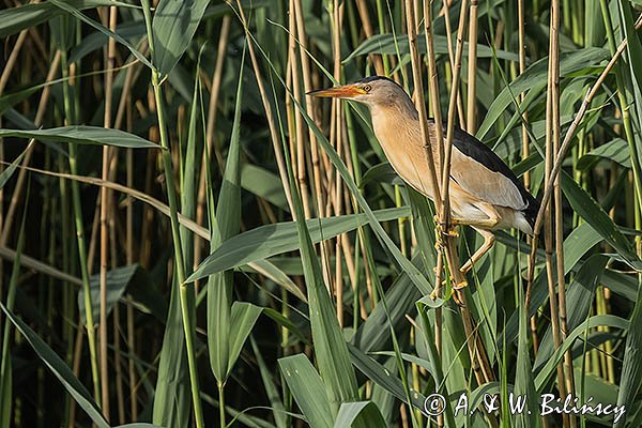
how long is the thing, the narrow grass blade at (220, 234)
31 cm

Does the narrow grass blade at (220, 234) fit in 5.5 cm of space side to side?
yes

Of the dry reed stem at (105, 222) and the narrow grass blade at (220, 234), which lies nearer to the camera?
the narrow grass blade

